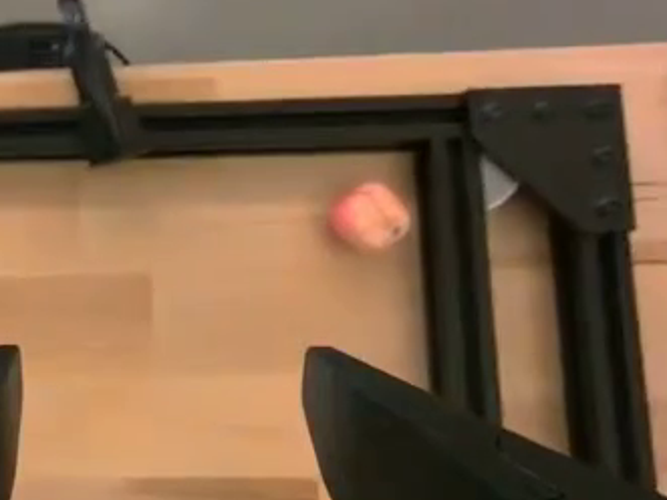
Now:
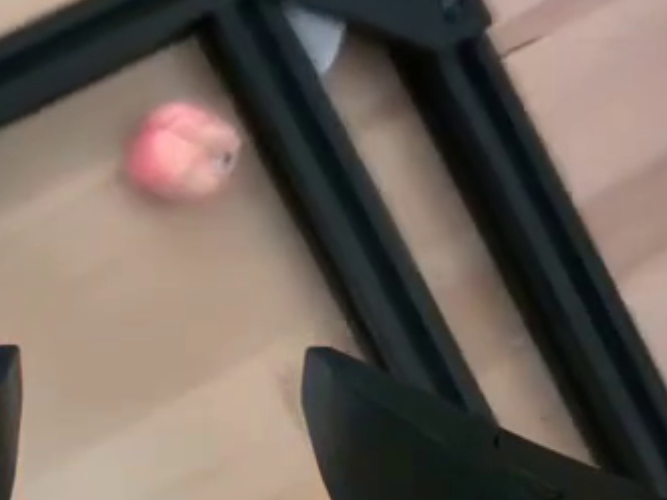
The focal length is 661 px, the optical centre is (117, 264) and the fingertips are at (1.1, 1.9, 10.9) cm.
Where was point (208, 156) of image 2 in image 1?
[385, 224]
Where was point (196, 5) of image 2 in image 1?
[421, 131]
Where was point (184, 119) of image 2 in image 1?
[379, 194]
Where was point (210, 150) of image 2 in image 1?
[388, 221]
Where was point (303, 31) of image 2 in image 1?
[487, 177]
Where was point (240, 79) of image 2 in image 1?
[429, 191]
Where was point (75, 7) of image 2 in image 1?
[342, 101]
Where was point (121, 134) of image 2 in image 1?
[335, 190]
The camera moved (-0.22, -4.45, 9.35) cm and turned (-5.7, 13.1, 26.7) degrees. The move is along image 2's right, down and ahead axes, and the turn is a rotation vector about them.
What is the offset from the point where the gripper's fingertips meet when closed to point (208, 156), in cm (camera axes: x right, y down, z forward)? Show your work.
Match in image 1: (385, 224)
Lens distortion: small
Without the rotation = (385, 224) rotated by (5.7, -13.1, -26.7) degrees = (171, 85)
Shift in y = 85 - 156 = -71 px
Pixels from centre = 85 - 264 = -179 px
Depth = (focal length · move down - pixels from centre · move ahead) / shift = (661 · (-4.45) - (-179) · 9.35) / (-71) = (-2941.45 - (-1673.65)) / (-71) = -1267.8 / (-71) = 17.9 cm
Right of the camera = (x - centre x) · depth / focal length = (208 - 117) · 17.9 / 661 = 2.5 cm
Down from the camera = (y - centre y) · depth / focal length = (156 - 264) · 17.9 / 661 = -2.9 cm
From the fingertips = (right, down, depth) - fingertips = (2.5, -2.9, 17.9) - (1.1, 1.9, 10.9) = (1.4, -4.8, 7.0) cm
Is that point where the fingertips would close? no
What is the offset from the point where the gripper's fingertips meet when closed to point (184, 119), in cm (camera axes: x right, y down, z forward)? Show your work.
Match in image 1: (379, 194)
Lens distortion: small
Without the rotation = (379, 194) rotated by (5.7, -13.1, -26.7) degrees = (154, 60)
Shift in y = 60 - 119 = -59 px
Pixels from centre = 60 - 264 = -204 px
Depth = (focal length · move down - pixels from centre · move ahead) / shift = (661 · (-4.45) - (-204) · 9.35) / (-59) = (-2941.45 - (-1907.4)) / (-59) = -1034.05 / (-59) = 17.5 cm
Right of the camera = (x - centre x) · depth / focal length = (184 - 117) · 17.5 / 661 = 1.8 cm
Down from the camera = (y - centre y) · depth / focal length = (119 - 264) · 17.5 / 661 = -3.8 cm
From the fingertips = (right, down, depth) - fingertips = (1.8, -3.8, 17.5) - (1.1, 1.9, 10.9) = (0.7, -5.7, 6.6) cm
Is that point where the fingertips would close? no
